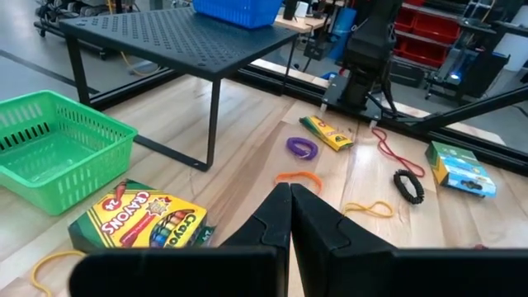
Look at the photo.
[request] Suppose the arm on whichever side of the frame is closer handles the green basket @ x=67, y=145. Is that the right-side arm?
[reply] no
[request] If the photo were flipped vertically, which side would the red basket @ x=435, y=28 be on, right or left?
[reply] right
